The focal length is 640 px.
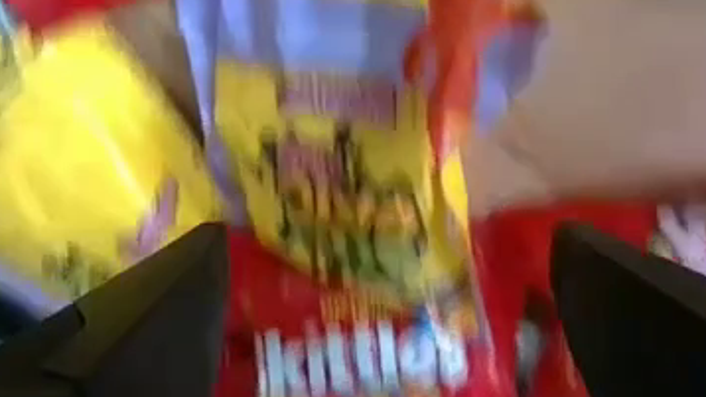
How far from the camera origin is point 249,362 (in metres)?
0.154

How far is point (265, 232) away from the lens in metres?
0.139

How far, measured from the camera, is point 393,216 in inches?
4.75

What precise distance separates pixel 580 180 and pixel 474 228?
2.7 cm

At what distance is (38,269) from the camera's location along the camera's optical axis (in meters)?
0.152

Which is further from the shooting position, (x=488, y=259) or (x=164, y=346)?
(x=488, y=259)

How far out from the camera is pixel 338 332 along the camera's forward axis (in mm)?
147

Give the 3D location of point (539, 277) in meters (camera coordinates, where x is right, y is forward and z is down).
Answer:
(0.044, 0.154, 0.018)

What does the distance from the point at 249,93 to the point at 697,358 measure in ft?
0.277

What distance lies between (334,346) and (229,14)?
77 millimetres

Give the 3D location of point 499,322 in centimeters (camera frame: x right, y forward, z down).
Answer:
(3.4, 15.4, 2.9)

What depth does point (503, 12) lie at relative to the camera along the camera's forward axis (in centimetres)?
10.2

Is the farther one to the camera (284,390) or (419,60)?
(284,390)

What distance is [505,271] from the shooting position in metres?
0.156

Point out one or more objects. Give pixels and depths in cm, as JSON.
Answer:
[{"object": "plain yellow packet", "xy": [20, 149], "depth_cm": 13.1}, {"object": "red packet", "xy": [365, 376], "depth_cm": 15.2}, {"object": "yellow-and-orange packet", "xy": [336, 158], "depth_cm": 12.0}]

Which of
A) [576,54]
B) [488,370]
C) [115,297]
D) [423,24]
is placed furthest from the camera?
[488,370]

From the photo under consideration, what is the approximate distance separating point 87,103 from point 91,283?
0.144 feet

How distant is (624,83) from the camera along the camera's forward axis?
5.29 inches
